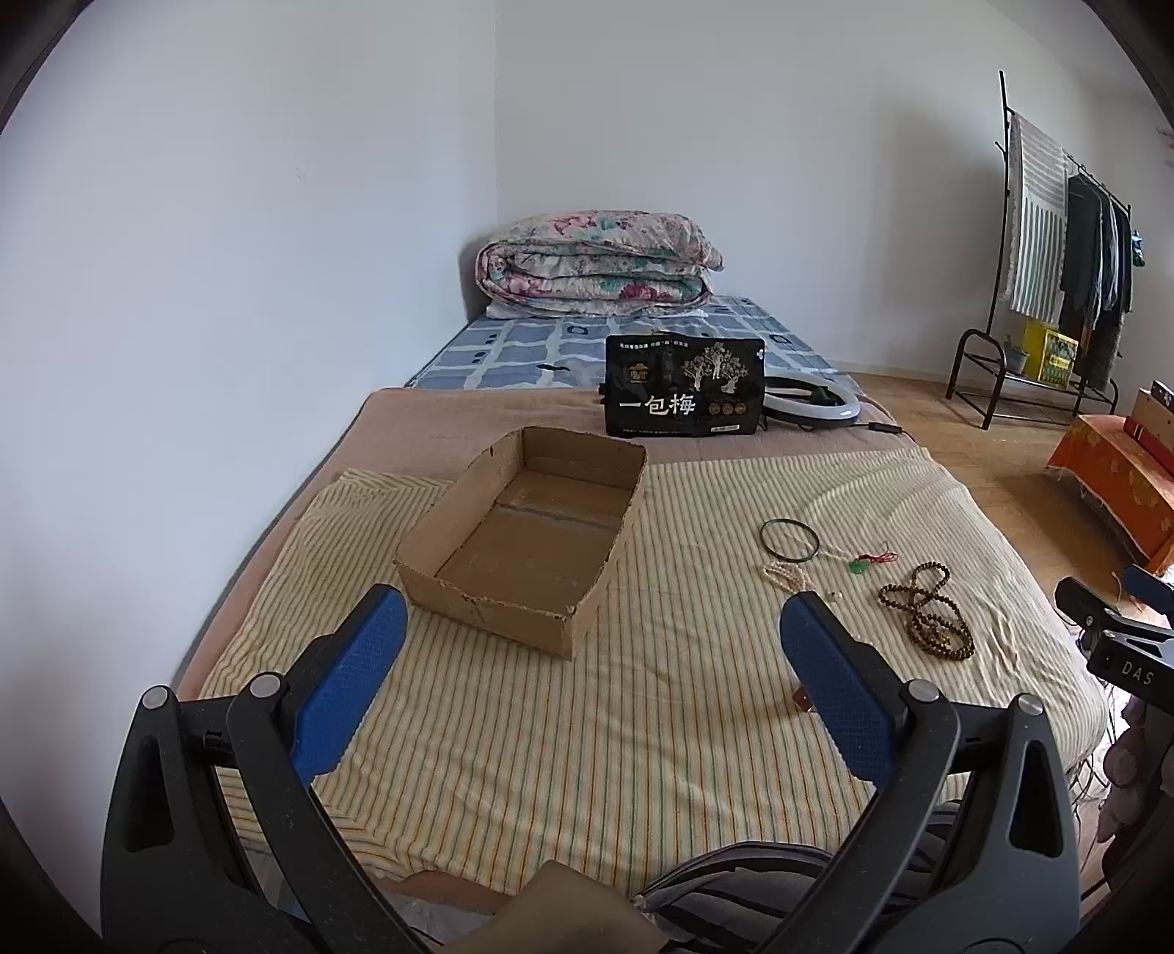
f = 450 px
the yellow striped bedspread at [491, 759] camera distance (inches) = 10.4
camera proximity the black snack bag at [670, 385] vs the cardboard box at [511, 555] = cardboard box
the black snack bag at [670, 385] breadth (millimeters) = 147
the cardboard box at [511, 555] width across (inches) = 7.1
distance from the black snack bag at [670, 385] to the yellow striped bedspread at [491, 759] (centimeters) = 52.1
